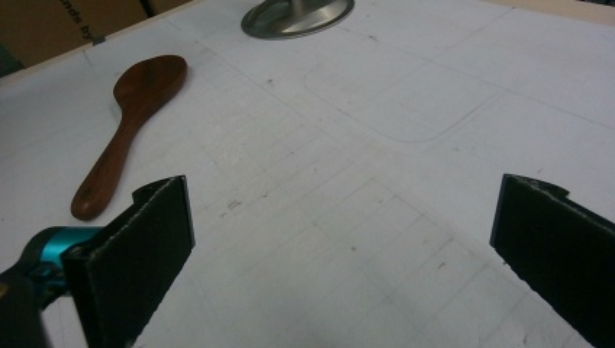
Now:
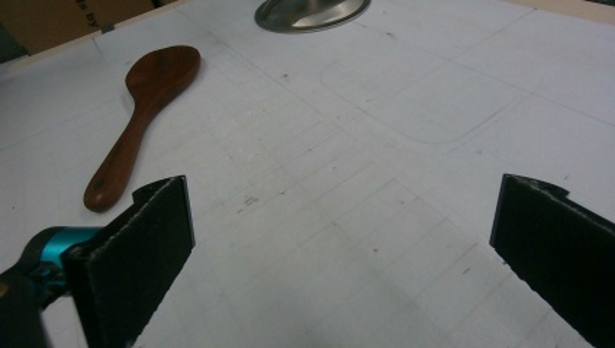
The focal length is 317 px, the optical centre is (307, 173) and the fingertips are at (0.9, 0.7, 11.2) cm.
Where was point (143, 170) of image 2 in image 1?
[130, 178]
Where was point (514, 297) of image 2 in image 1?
[487, 290]
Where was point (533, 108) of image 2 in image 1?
[509, 104]
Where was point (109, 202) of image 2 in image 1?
[96, 210]
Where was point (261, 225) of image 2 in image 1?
[244, 227]
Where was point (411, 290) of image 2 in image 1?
[387, 286]
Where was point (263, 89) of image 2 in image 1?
[248, 95]
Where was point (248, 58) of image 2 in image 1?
[234, 65]
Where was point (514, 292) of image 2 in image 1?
[488, 284]
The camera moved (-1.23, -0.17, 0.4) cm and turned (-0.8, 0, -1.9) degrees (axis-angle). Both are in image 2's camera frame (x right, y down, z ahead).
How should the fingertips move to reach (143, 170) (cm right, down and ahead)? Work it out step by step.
In image 1: (130, 178)
Lens distortion: small
With the camera's turn undone = (130, 178) rotated by (0.8, 0, 1.9) degrees = (130, 168)
Parallax in x = 130 − 143 = -13 px
Pixels from centre = 130 − 307 = -177 px
Depth = (focal length × move right − pixels from centre × move ahead) / parallax = (317 × (-1.23) − (-177) × 0.4) / (-13) = (-389.91 − (-70.8)) / (-13) = -319.11 / (-13) = 24.5 cm
Right of the camera = (x − centre x) × depth / focal length = (143 − 307) × 24.5 / 317 = -12.7 cm
Down from the camera = (y − centre y) × depth / focal length = (170 − 173) × 24.5 / 317 = -0.2 cm
Offset = (right, down, depth) − fingertips = (-12.7, -0.2, 24.5) − (0.9, 0.7, 11.2) = (-13.6, -0.9, 13.3) cm
Would closing now pinch that exact spot? no
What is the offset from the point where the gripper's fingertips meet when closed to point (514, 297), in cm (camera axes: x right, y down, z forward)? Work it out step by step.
In image 1: (487, 290)
Lens distortion: small
With the camera's turn undone = (487, 290) rotated by (0.8, 0, 1.9) degrees = (482, 291)
Parallax in x = 482 − 514 = -32 px
Pixels from centre = 482 − 307 = 175 px
Depth = (focal length × move right − pixels from centre × move ahead) / parallax = (317 × (-1.23) − 175 × 0.4) / (-32) = (-389.91 − 70) / (-32) = -459.91 / (-32) = 14.4 cm
Right of the camera ≈ 9.5 cm
Down from the camera ≈ 5.8 cm
Offset = (right, down, depth) − fingertips = (9.5, 5.8, 14.4) − (0.9, 0.7, 11.2) = (8.6, 5.1, 3.2) cm
Would closing now pinch that exact spot? no
